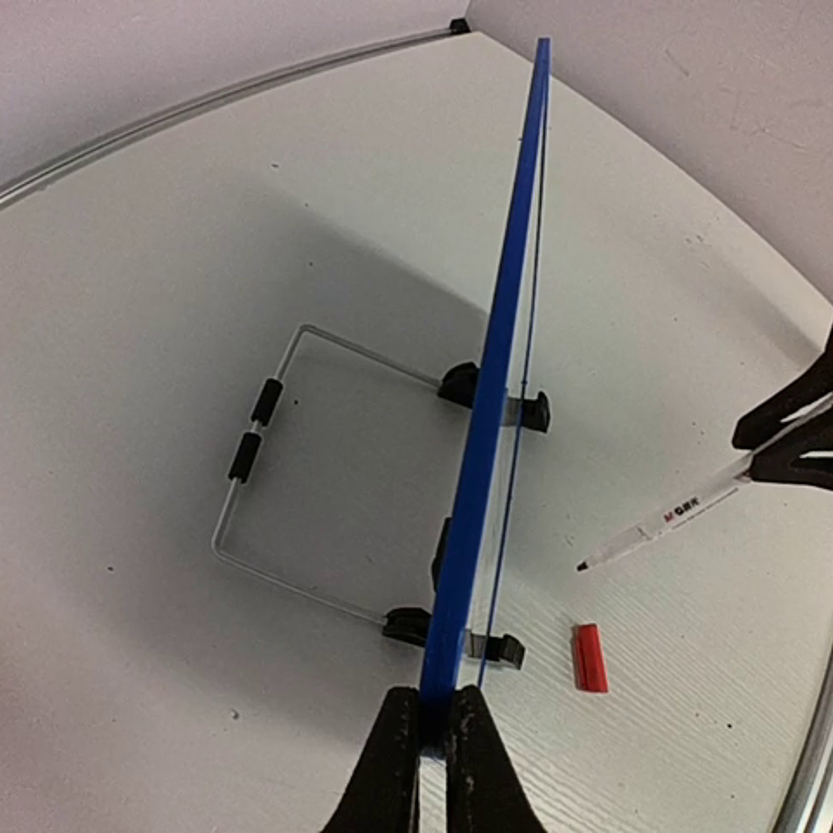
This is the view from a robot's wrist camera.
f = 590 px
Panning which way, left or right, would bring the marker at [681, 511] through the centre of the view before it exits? right
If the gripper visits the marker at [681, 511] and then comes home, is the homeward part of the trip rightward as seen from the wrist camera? no
